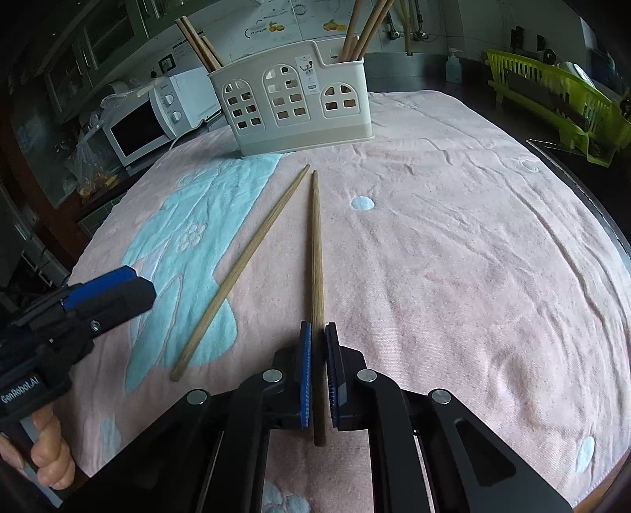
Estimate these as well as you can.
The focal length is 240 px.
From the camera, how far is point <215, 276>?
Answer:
182 mm or so.
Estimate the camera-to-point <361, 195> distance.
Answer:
Around 203 mm.
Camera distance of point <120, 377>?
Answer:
Roughly 137 mm from the viewpoint.
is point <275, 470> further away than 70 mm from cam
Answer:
yes
